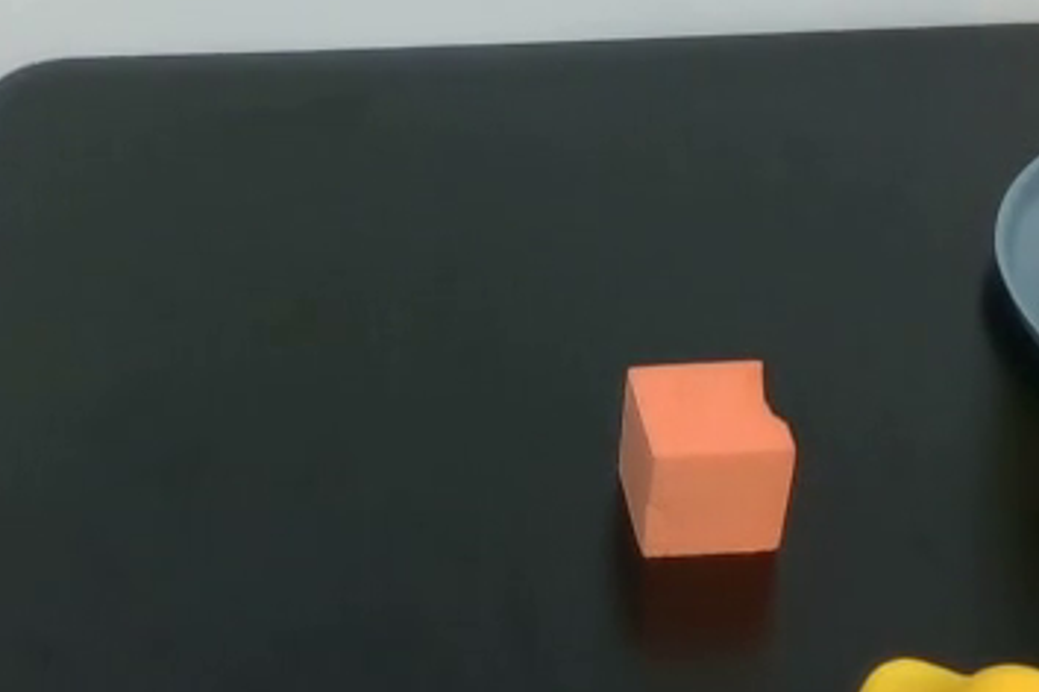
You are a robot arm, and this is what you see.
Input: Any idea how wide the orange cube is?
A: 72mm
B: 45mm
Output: B
